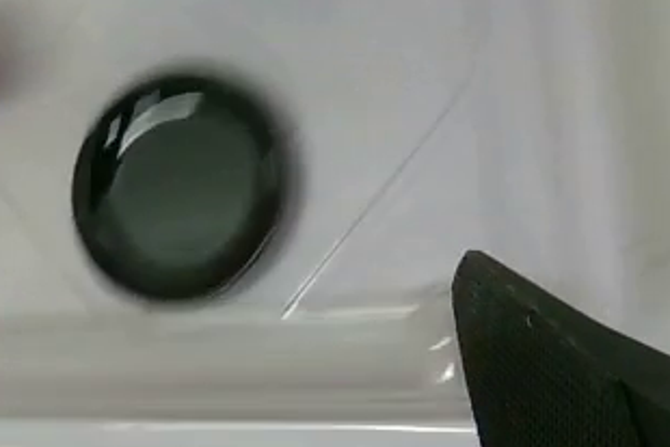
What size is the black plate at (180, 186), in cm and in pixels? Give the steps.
Physical size ≈ 14.2 cm
Opposite edges: (115, 284), (244, 91)
Size in the image = √((244 − 115)² + (284 − 91)²) = 232 px
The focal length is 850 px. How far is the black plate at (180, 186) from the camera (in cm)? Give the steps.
Depth = focal length × physical size ÷ size in the image = 850 × 14.2 ÷ 232 = 52.0 cm
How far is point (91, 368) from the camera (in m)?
0.534
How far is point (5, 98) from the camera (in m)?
0.608
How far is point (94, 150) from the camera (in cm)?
55.4
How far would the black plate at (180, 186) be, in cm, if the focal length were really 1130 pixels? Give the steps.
Depth = focal length × physical size ÷ size in the image = 1130 × 14.2 ÷ 232 = 69.2 cm
